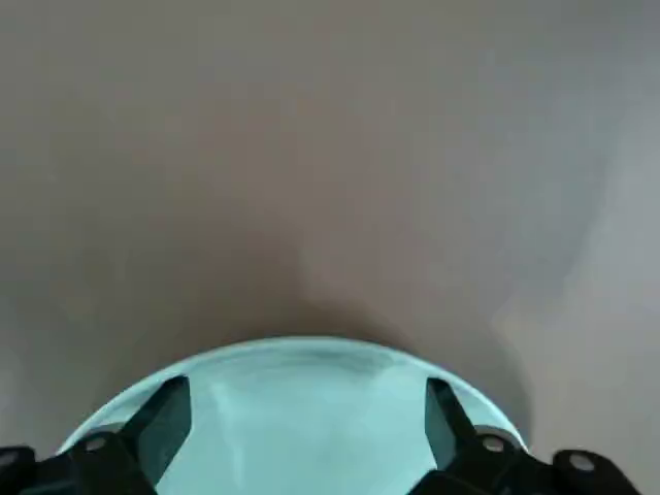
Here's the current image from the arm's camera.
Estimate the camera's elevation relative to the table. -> 12.9cm
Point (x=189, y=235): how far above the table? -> 0.0cm
